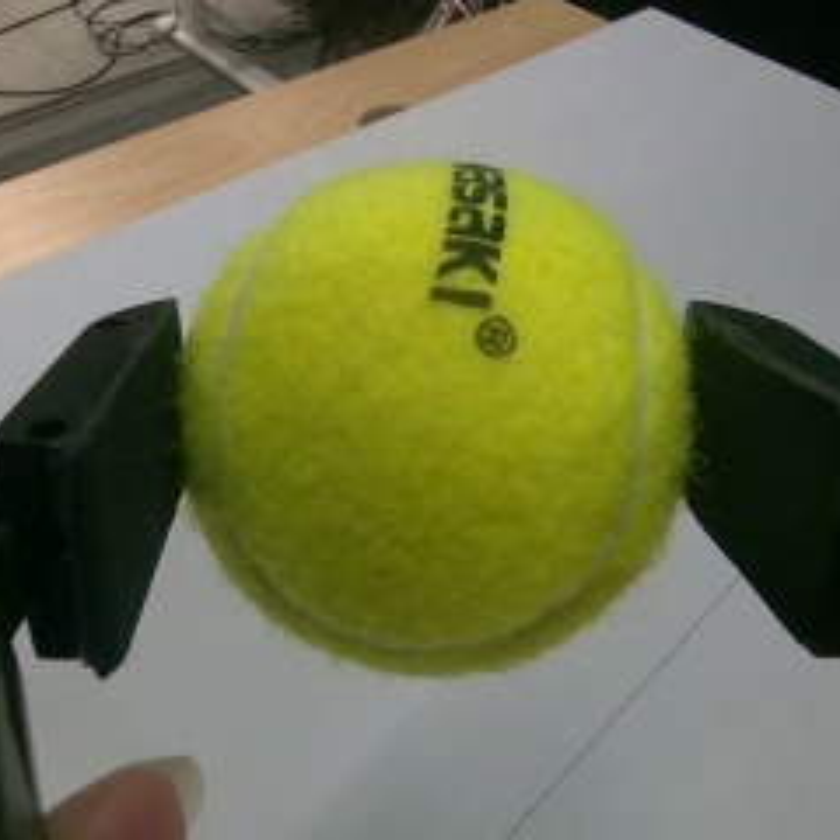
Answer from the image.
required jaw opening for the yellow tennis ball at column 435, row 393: 7 cm
